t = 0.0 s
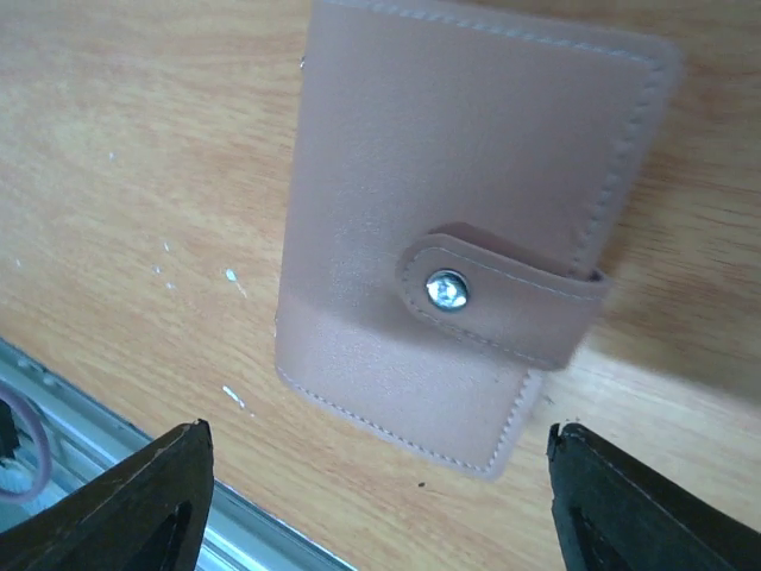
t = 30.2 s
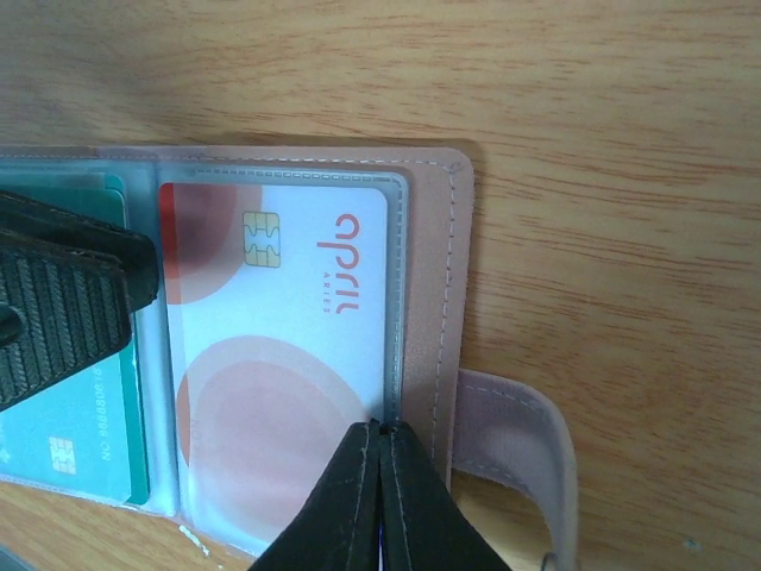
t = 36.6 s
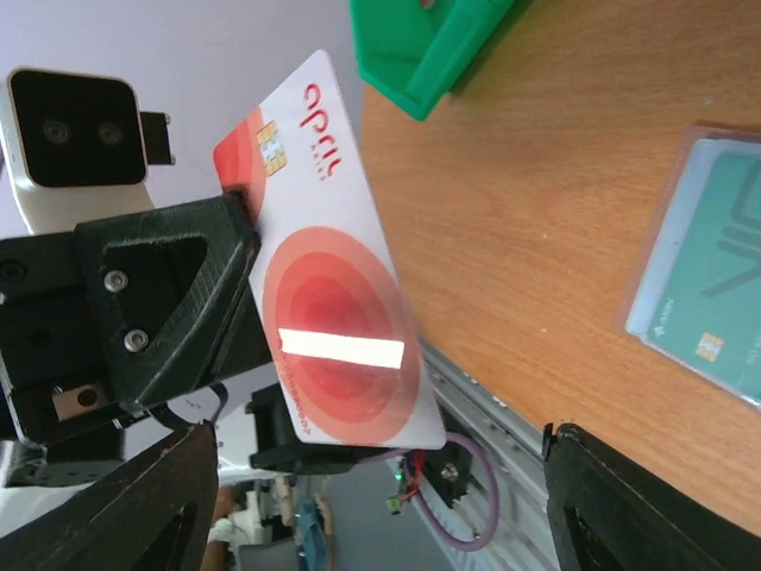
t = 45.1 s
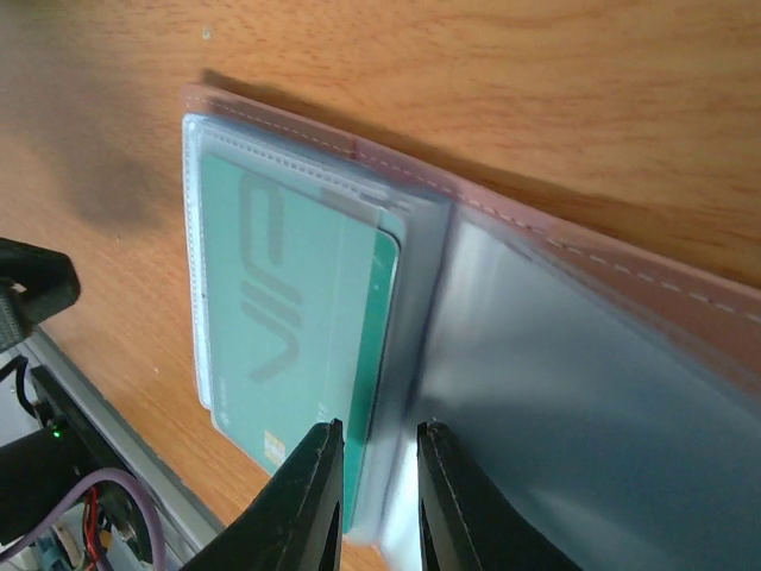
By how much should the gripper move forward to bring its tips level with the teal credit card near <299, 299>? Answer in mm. roughly 15 mm
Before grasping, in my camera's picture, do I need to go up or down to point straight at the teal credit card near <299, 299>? up
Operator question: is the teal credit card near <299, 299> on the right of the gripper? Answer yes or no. no
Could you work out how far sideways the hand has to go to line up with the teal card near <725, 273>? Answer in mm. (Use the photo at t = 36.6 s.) right 138 mm
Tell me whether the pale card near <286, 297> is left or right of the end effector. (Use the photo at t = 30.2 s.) left
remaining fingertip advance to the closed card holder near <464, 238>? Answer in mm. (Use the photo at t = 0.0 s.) roughly 21 mm
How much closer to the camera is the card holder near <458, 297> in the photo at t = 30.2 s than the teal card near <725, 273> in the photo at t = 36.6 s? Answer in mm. 99 mm
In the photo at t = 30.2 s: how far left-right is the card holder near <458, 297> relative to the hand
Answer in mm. right 14 mm
